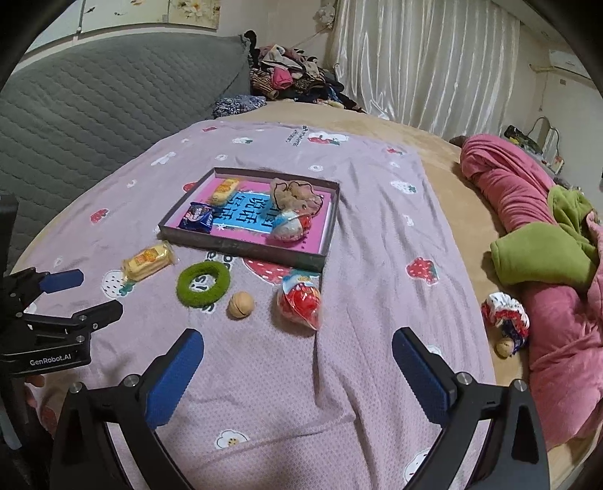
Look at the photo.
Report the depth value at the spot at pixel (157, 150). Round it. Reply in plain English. 0.63 metres, roughly.
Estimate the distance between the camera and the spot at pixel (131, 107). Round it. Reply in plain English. It's 0.56 metres away.
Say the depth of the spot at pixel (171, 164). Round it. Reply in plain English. The depth is 0.56 metres.
